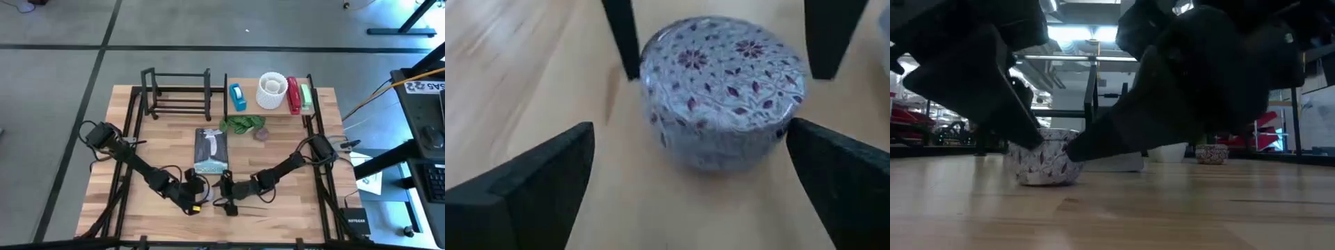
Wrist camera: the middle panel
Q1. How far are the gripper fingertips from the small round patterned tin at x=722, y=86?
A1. I'd put it at 2.2cm.

